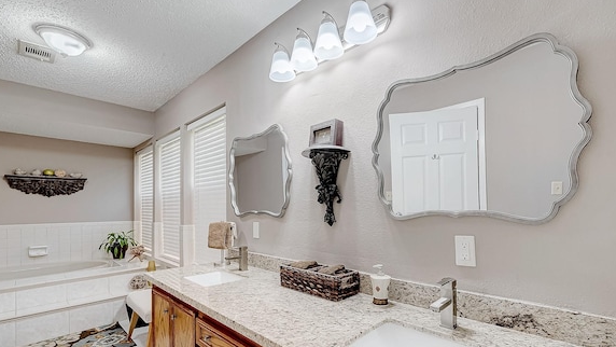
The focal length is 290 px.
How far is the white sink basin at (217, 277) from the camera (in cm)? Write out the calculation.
Opposite edges: (185, 277), (242, 278)
Actual size ≈ 37.7 cm
Size in pixels = √((242 − 185)² + (278 − 277)²) = 57 px
Distance from the camera = focal length × actual size ÷ size in pixels = 290 × 37.7 ÷ 57 = 191.8 cm
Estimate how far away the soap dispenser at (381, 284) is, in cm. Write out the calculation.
Opposite edges: (380, 264), (380, 305)
Actual size ≈ 18.0 cm
Size in pixels = 305 − 264 = 41 px
Distance from the camera = focal length × actual size ÷ size in pixels = 290 × 18.0 ÷ 41 = 127.3 cm
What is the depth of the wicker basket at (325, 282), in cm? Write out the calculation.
Opposite edges: (279, 279), (360, 286)
Actual size ≈ 38.9 cm
Size in pixels = √((360 − 279)² + (286 − 279)²) = 81 px
Distance from the camera = focal length × actual size ÷ size in pixels = 290 × 38.9 ÷ 81 = 139.3 cm
